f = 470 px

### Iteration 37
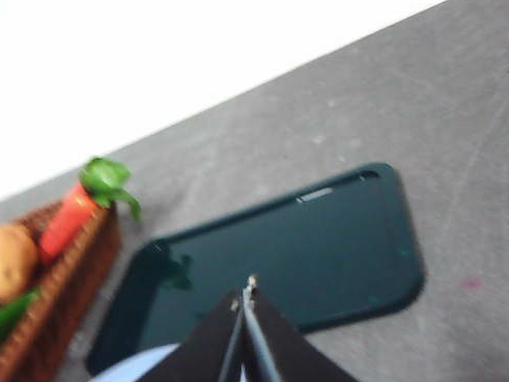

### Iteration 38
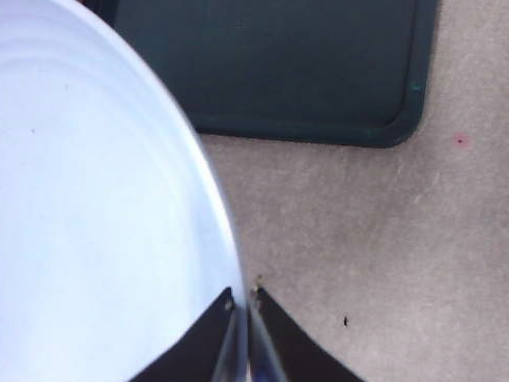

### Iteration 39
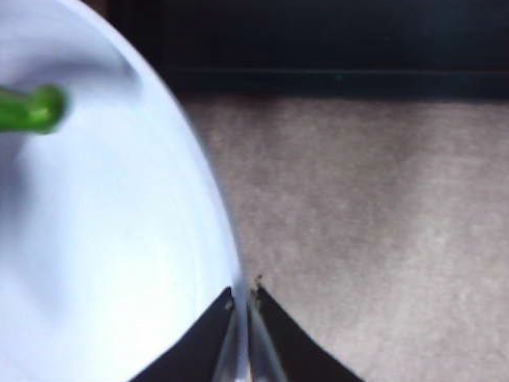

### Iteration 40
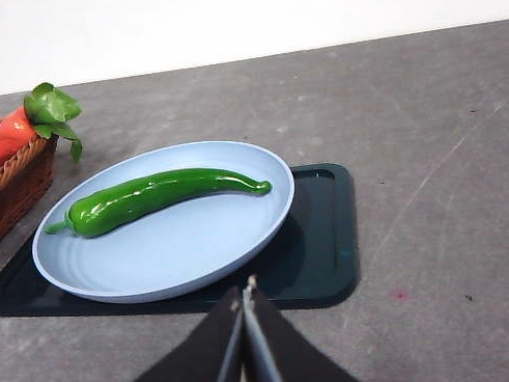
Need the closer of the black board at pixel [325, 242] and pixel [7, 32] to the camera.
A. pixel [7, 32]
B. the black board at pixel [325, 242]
B
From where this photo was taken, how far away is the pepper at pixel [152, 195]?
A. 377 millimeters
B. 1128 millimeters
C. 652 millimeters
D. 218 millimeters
A
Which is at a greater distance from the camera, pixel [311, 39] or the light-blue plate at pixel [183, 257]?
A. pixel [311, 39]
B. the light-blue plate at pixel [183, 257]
A
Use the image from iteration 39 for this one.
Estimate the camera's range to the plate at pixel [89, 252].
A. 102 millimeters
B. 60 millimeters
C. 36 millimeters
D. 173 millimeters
D
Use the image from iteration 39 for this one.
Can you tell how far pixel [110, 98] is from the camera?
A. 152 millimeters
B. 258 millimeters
A
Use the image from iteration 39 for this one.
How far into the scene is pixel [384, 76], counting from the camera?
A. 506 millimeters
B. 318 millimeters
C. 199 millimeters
C
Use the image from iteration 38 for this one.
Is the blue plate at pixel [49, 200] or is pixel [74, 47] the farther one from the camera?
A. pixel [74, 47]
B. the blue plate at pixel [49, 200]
B
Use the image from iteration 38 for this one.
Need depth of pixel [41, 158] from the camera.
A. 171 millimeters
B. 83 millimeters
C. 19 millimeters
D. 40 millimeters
A
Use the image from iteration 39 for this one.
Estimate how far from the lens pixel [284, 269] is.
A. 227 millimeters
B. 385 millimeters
A
